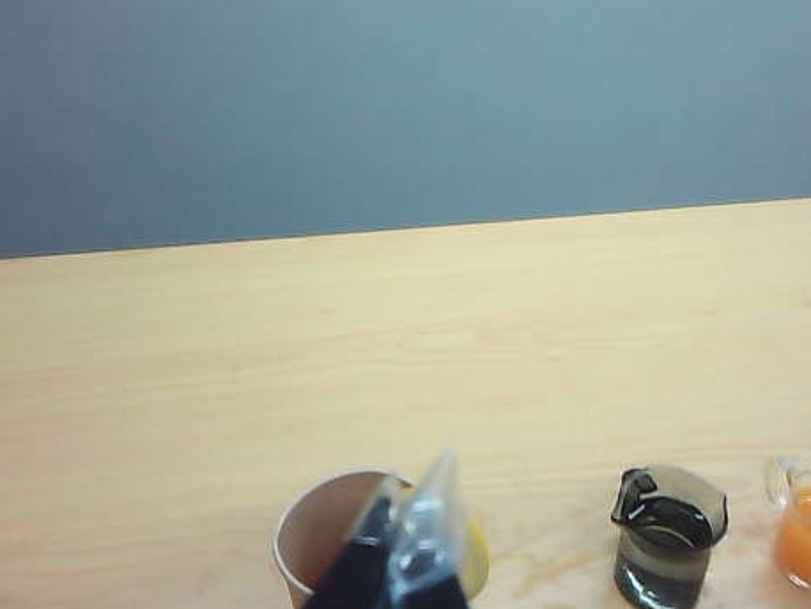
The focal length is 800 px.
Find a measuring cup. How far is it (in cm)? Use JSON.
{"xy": [668, 512], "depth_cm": 44.4}
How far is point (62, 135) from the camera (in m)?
1.684
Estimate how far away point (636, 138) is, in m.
2.063
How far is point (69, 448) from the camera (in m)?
0.543
